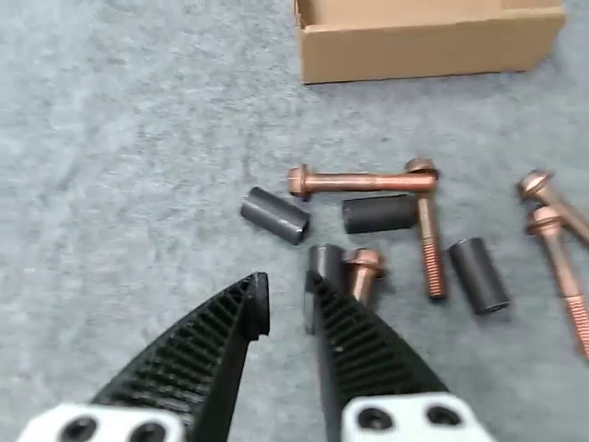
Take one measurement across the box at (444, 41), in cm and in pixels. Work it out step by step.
True size ≈ 13.8 cm
Edges: (298, 41), (553, 41)
Apparent size = 553 − 298 = 255 px
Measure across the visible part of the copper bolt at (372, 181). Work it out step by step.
True size ≈ 7.3 cm
Edges: (288, 181), (435, 181)
Apparent size = 435 − 288 = 147 px
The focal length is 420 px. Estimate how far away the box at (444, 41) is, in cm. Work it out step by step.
Distance = focal length × true size / apparent size = 420 × 13.8 / 255 = 22.7 cm
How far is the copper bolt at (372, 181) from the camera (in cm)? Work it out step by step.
Distance = focal length × true size / apparent size = 420 × 7.3 / 147 = 20.9 cm
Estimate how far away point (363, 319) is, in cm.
10.8
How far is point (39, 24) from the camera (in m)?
0.304
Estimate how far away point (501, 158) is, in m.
0.226
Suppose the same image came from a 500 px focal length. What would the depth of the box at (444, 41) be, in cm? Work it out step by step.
Distance = focal length × true size / apparent size = 500 × 13.8 / 255 = 27.1 cm
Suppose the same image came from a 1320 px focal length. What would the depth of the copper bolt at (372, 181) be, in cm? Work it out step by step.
Distance = focal length × true size / apparent size = 1320 × 7.3 / 147 = 65.6 cm
